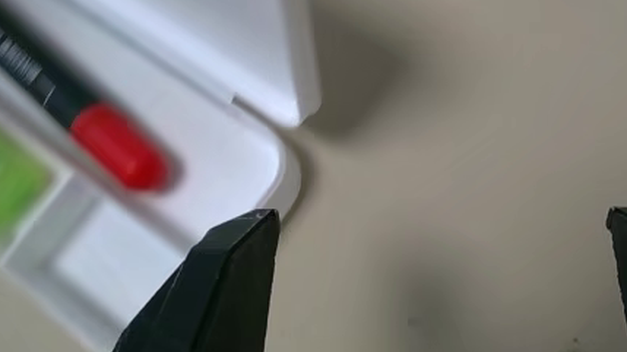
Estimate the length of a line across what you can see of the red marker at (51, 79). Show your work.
True size ≈ 1.6 cm
Edges: (34, 98), (65, 65)
Apparent size = √((65 - 34)² + (98 - 65)²) = 45 px
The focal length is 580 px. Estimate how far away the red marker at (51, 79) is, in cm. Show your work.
Distance from the camera = focal length × true size / apparent size = 580 × 1.6 / 45 = 20.6 cm
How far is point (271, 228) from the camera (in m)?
0.115
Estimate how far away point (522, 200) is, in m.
0.182
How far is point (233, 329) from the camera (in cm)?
9.2
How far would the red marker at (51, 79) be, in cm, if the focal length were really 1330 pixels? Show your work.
Distance from the camera = focal length × true size / apparent size = 1330 × 1.6 / 45 = 47.3 cm
